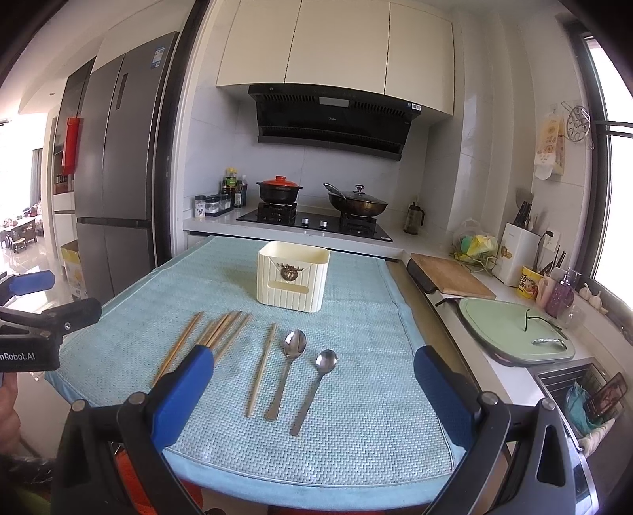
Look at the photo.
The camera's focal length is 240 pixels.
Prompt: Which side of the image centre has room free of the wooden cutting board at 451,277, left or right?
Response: Left.

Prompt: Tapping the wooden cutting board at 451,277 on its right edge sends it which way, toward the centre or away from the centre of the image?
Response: Toward the centre.

